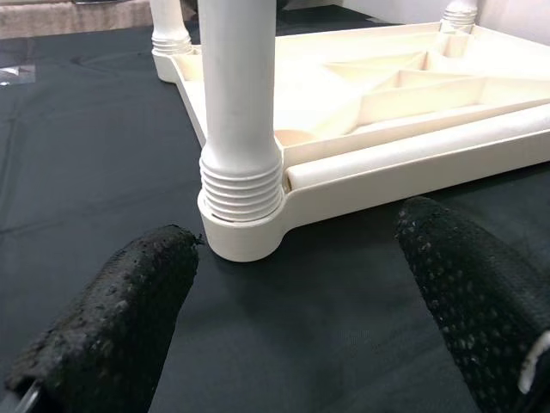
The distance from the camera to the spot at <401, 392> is 16.6 centimetres.
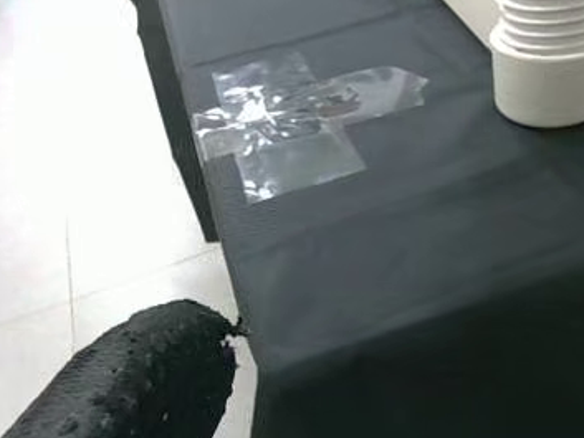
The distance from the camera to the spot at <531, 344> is 21.9 centimetres.
